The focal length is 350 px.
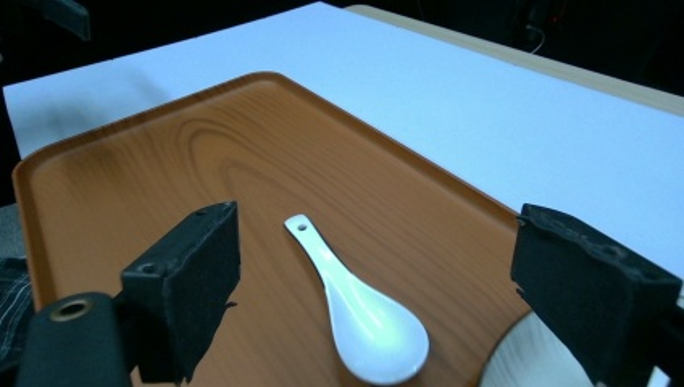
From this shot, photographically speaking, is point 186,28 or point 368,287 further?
point 186,28

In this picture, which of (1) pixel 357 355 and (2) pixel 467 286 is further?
(2) pixel 467 286

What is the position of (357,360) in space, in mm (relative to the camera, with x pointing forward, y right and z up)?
(176, 8, -84)

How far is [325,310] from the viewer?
0.203m

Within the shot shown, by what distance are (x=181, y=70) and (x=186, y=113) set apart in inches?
4.86

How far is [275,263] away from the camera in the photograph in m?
0.229

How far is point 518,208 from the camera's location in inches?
10.04

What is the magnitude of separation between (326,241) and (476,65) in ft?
1.050

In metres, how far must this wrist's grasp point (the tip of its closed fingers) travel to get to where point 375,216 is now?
0.142

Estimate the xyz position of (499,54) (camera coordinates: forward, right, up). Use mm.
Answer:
(490, 221, 196)

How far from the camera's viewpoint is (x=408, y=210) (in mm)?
256

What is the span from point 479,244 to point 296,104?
0.241 meters

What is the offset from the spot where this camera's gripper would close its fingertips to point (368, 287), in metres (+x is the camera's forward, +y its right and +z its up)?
(0.089, 0.007, -0.048)

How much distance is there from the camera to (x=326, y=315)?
0.657 feet

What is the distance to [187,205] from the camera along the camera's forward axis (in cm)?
27.3

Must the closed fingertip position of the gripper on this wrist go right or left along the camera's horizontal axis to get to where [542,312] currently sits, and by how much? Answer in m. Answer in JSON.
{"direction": "right", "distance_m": 0.041}

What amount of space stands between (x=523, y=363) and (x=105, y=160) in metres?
0.361

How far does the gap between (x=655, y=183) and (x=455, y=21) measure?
4.406 ft

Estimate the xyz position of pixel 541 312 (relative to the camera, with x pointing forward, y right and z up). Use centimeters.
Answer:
(8.7, 5.0, -3.0)

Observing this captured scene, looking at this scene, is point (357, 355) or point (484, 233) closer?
point (357, 355)

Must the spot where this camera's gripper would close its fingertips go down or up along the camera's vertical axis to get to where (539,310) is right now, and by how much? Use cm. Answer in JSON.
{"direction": "down", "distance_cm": 2.3}

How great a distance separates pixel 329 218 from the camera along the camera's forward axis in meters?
0.255

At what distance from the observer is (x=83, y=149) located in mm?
339

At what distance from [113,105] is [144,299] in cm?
42.8

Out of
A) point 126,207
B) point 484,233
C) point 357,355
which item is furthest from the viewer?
point 126,207

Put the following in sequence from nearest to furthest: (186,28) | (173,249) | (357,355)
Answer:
(173,249) < (357,355) < (186,28)

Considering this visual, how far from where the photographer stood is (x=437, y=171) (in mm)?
274
